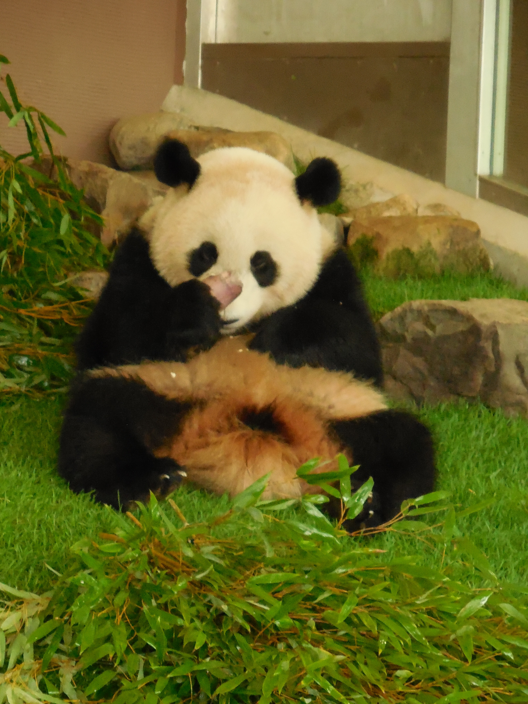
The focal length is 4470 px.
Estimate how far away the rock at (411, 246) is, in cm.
1105.0
